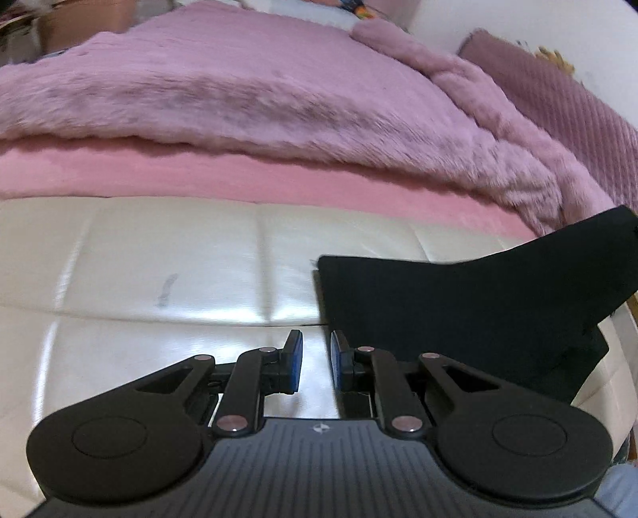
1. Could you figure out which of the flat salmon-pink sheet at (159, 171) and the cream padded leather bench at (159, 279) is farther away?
flat salmon-pink sheet
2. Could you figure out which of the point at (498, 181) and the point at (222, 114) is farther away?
point at (498, 181)
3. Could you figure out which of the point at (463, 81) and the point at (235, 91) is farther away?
point at (463, 81)
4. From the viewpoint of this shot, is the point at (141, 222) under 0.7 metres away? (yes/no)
yes
